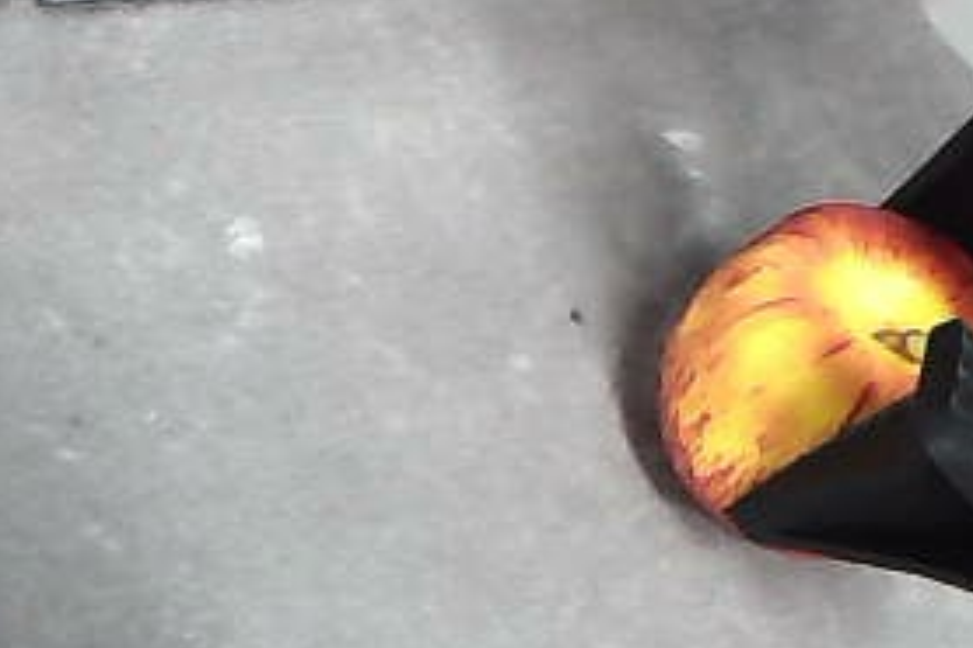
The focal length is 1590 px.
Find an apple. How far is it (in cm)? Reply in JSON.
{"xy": [796, 345], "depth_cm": 32.5}
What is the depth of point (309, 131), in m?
0.388
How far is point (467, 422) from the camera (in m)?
0.362
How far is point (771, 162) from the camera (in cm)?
43.7
